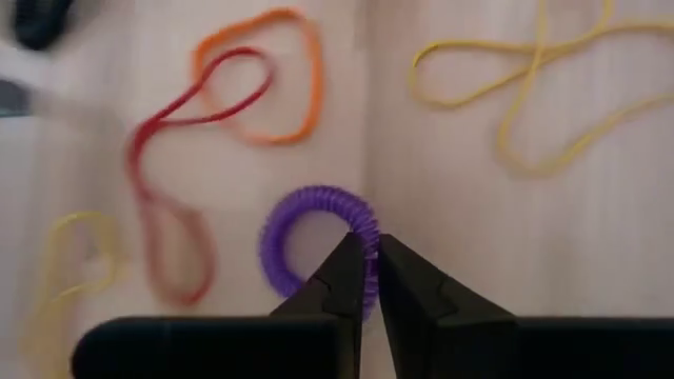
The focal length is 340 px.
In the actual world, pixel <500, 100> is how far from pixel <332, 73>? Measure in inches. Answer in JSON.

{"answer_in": 2.6}

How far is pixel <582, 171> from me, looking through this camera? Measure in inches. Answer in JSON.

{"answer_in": 4.7}

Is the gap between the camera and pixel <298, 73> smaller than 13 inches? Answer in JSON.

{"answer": true}

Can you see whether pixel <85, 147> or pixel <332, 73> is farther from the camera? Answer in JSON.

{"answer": "pixel <85, 147>"}

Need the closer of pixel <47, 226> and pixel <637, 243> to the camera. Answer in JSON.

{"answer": "pixel <637, 243>"}

